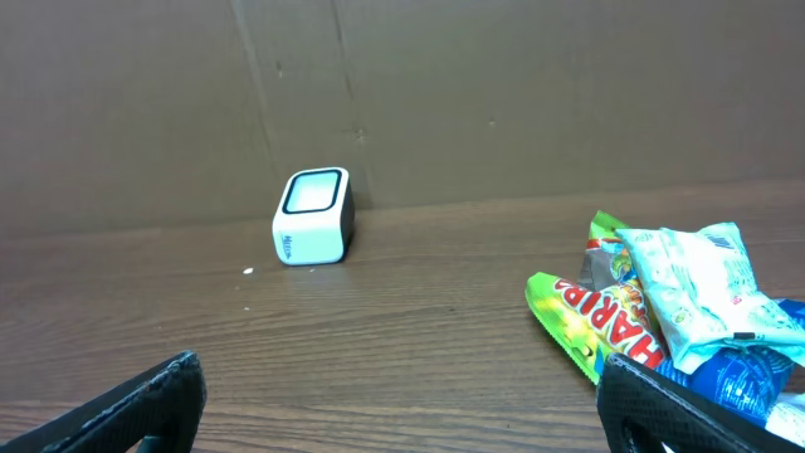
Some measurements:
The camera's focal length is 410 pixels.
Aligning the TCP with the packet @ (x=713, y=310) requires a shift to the right.
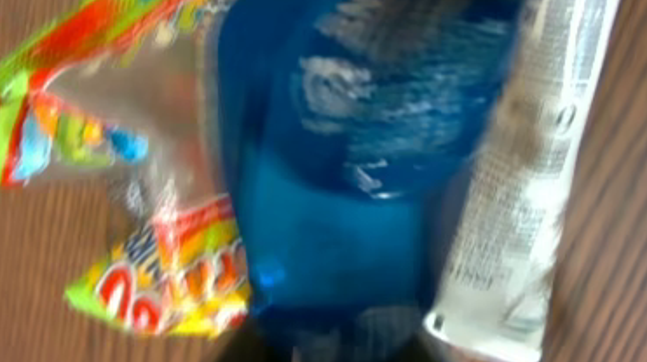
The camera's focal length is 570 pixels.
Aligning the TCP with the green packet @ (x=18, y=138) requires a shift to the left.
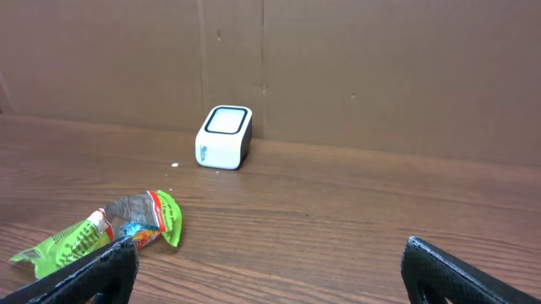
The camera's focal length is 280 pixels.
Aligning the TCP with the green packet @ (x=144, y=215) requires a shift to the left.
